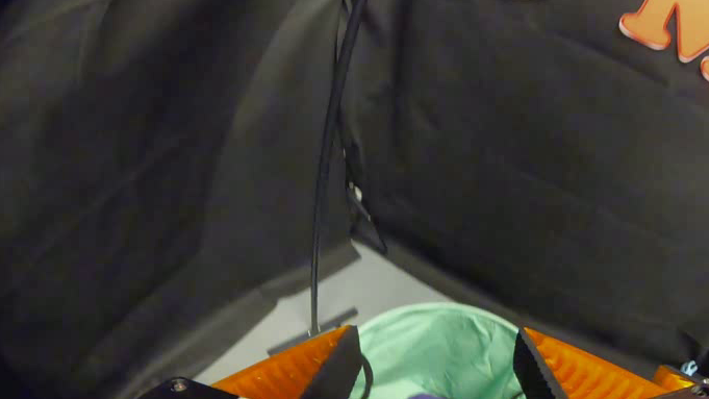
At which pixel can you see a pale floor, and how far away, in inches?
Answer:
(269,329), 42.2 inches
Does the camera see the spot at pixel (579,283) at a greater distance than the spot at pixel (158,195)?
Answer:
Yes
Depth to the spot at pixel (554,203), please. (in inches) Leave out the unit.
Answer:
29.7
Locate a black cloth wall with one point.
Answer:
(197,125)
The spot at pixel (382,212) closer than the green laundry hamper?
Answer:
No
